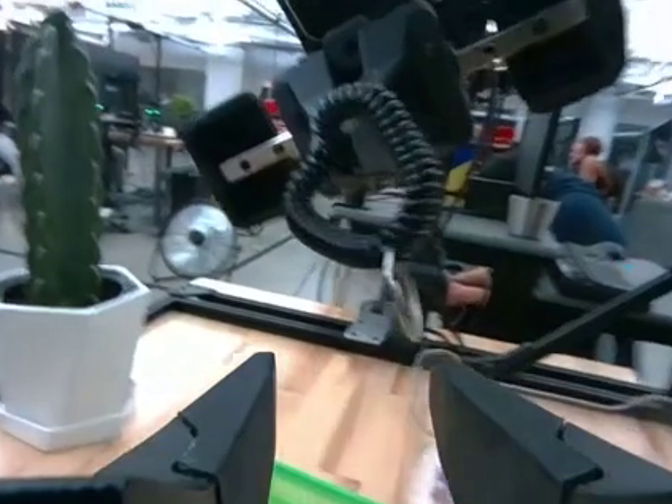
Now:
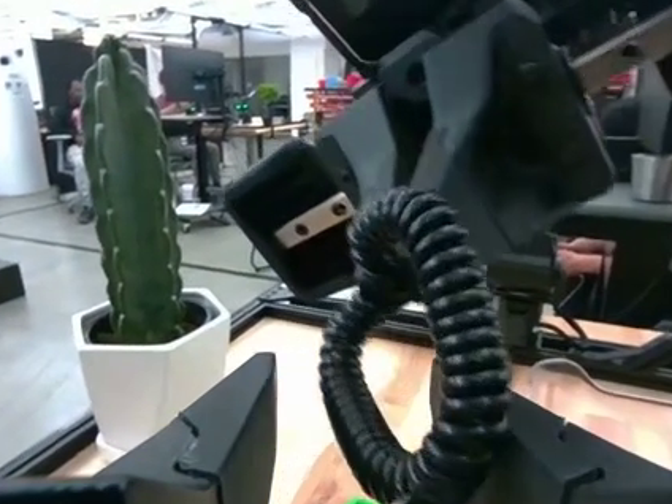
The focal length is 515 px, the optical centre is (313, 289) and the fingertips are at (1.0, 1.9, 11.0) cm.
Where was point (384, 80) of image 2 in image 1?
[327, 48]
